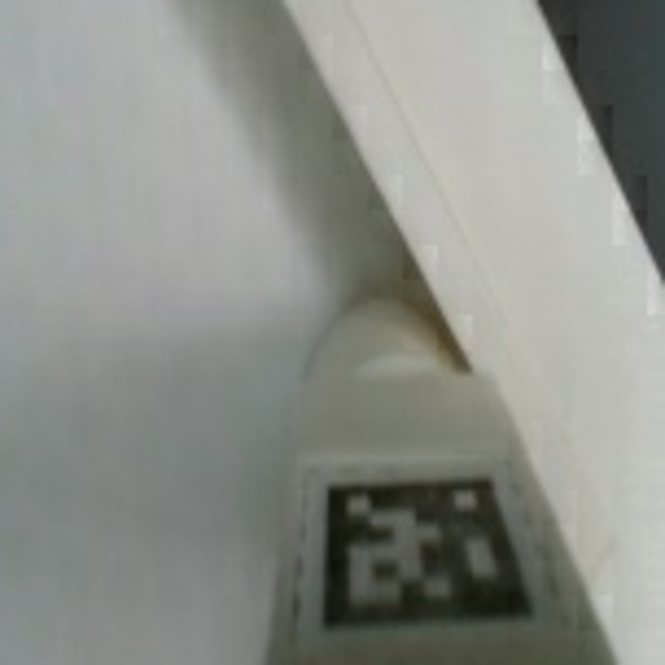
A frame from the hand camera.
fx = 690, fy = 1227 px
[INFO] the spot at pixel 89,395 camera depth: 13.3 cm
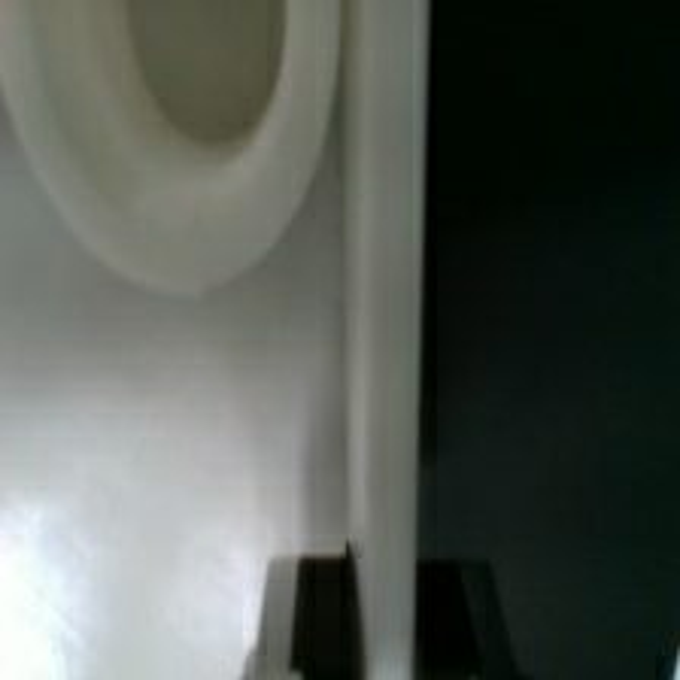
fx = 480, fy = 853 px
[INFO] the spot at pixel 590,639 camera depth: 12.5 cm
